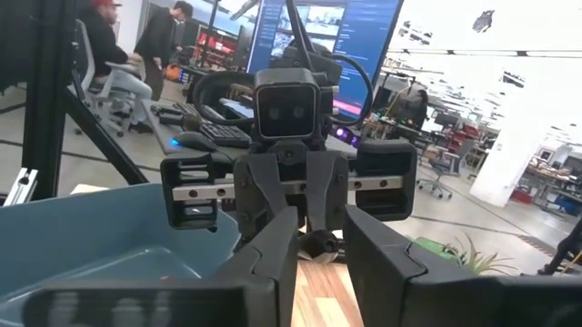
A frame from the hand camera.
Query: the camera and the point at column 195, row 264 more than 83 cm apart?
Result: No.
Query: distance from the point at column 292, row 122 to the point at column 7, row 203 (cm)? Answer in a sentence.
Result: In the real scene, the point at column 292, row 122 and the point at column 7, row 203 are separated by 43.5 cm, point to point.
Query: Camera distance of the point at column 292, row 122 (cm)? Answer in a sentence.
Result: The depth of the point at column 292, row 122 is 22.7 cm.
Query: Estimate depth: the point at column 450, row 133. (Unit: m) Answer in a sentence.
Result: The point at column 450, row 133 lies at roughly 5.187 m from the camera.
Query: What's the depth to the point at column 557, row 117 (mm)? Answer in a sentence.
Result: Measured from the camera, the point at column 557, row 117 is 4413 mm away.
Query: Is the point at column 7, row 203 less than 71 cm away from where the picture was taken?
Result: Yes.
